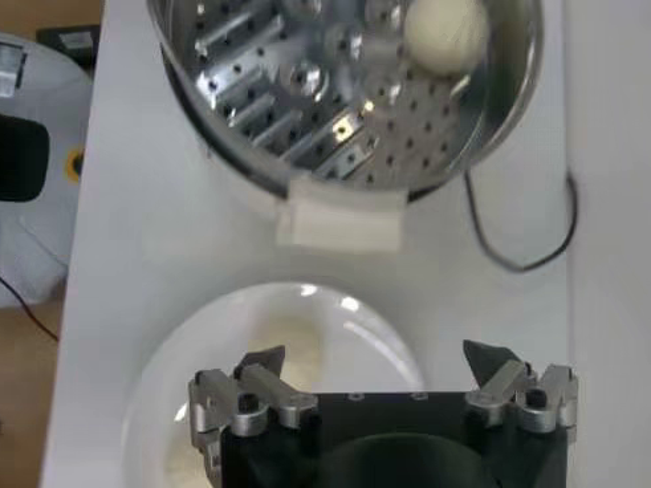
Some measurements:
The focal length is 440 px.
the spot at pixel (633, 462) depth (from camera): 19 inches.
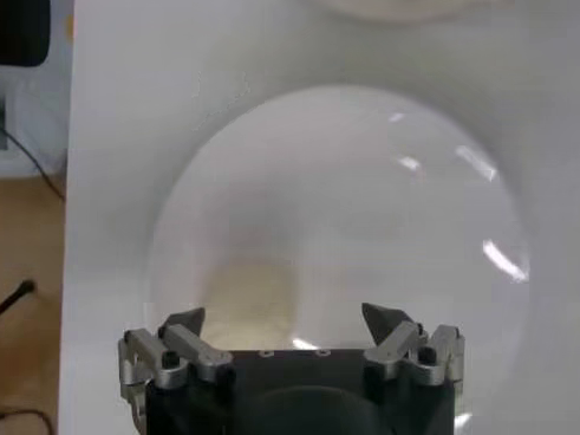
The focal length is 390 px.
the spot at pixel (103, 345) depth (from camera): 12 inches.
